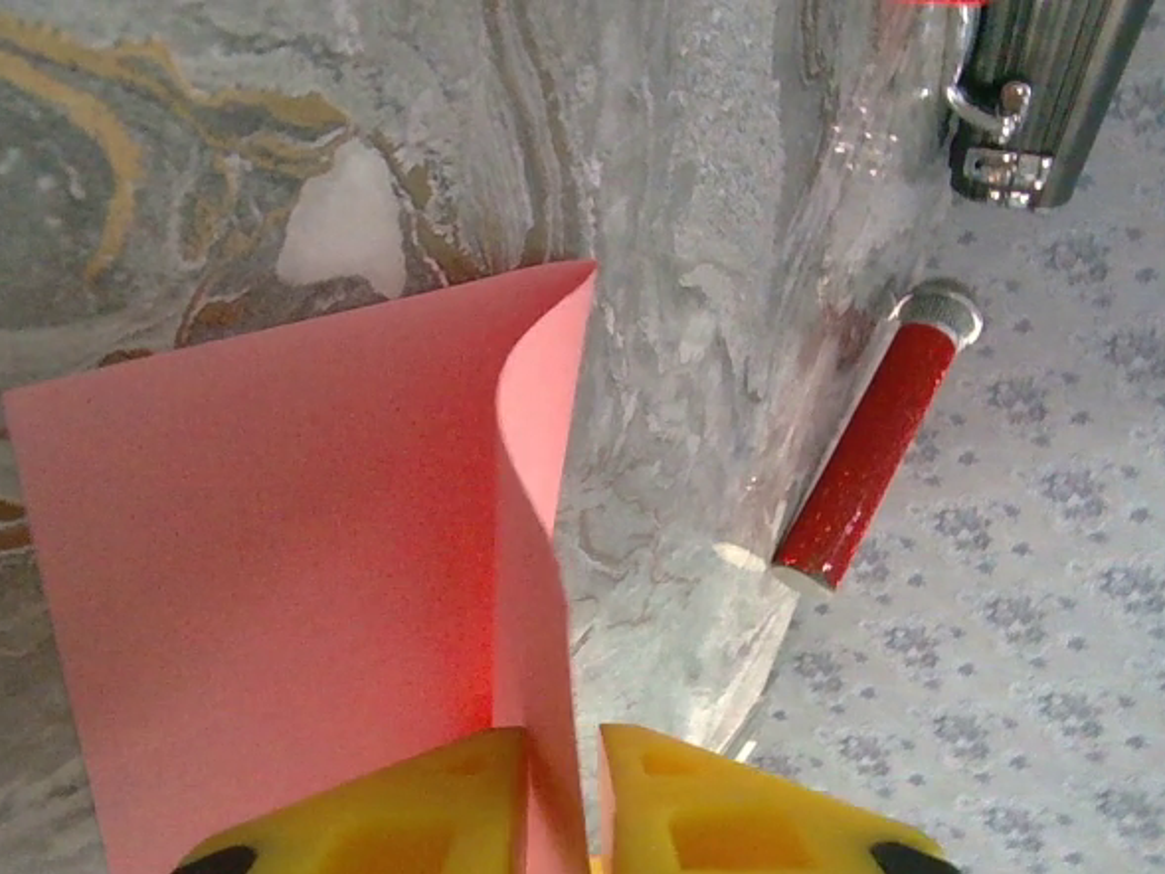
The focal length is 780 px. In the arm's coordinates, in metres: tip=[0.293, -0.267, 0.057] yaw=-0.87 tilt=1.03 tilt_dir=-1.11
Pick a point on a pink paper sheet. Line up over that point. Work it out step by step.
Pink paper sheet: pixel (289, 523)
Spot straight below the gripper: (315, 629)
Gap right in the picture ≈ 0.001 m
Gap up in the picture ≈ 0.019 m
Picture right, in the arm's axes = (cos(yaw), sin(yaw)) = (cos(-0.87), sin(-0.87)) = (0.645, -0.764)
Picture up, in the arm's axes = (-sin(yaw), cos(yaw)) = (0.764, 0.645)
Move = gap right * picture right + gap up * picture up = 0.001 * (0.645, -0.764) + 0.019 * (0.764, 0.645) = (0.015, 0.011) m
New position = tip + move = (0.293, -0.267) + (0.015, 0.011) = (0.308, -0.256) m
Distance to move = sqrt(0.015^2 + 0.011^2) = 0.019 m
Already lined up (within 0.02 m)? 0.019 < 0.02, so yes
